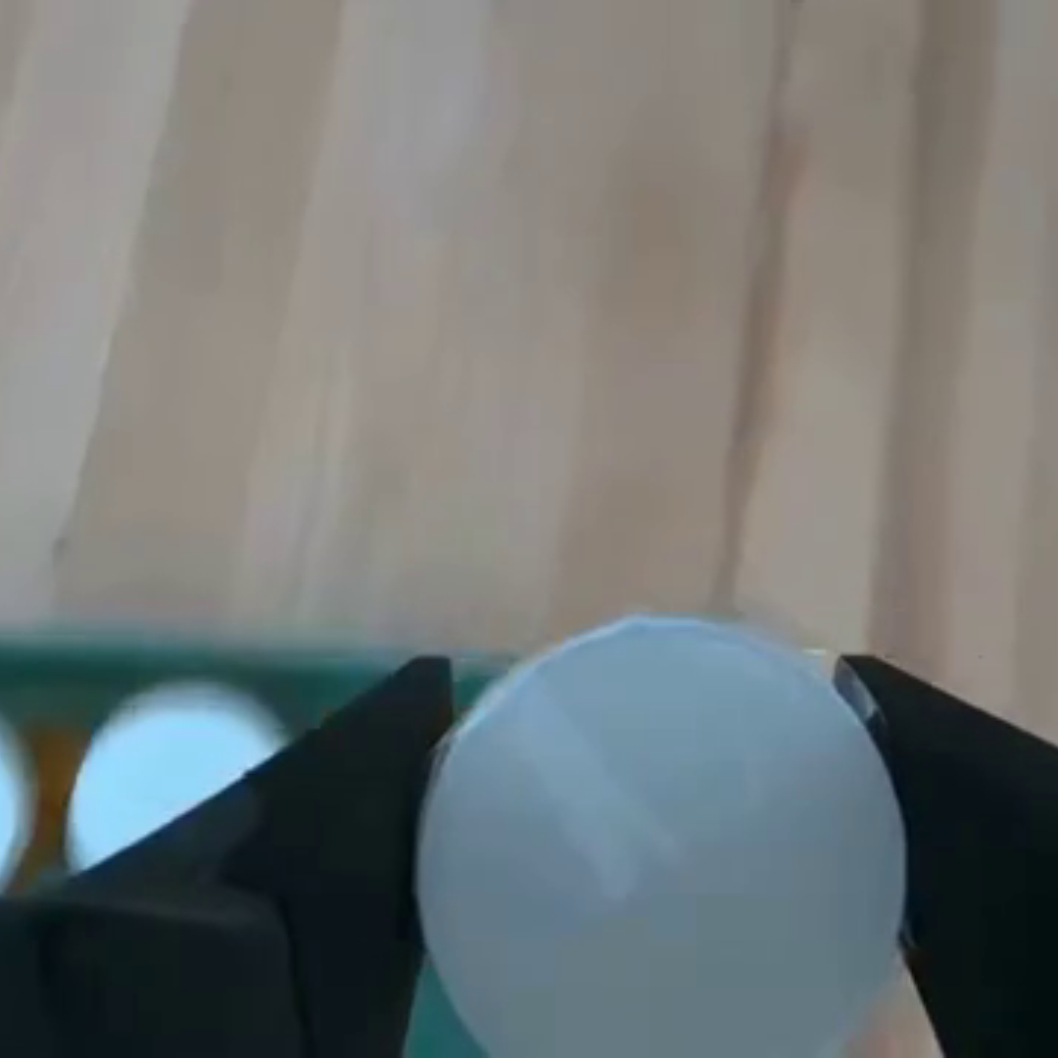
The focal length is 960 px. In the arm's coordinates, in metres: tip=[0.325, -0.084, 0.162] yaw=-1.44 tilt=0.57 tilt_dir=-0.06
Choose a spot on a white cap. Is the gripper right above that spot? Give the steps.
White cap: at (665, 833)
Where the gripper would land: (651, 704)
Gap right in the image ≈ -0.003 m
Gap up in the image ≈ -0.012 m
Image right, in the arm's axes = (cos(yaw), sin(yaw)) = (cos(-1.44), sin(-1.44)) = (0.130, -0.991)
Image up, in the arm's axes = (-sin(yaw), cos(yaw)) = (0.991, 0.130)
Move = gap right × image right + gap up × image up = -0.003 × (0.130, -0.991) + (-0.012) × (0.991, 0.130) = (-0.012, 0.001) m
Target = tip + move = (0.325, -0.084) + (-0.012, 0.001) = (0.313, -0.083) m
Length of the move = √((-0.012)² + 0.001²) = 0.012 m
Lined up (within 0.02 m)? 0.012 < 0.02, so yes
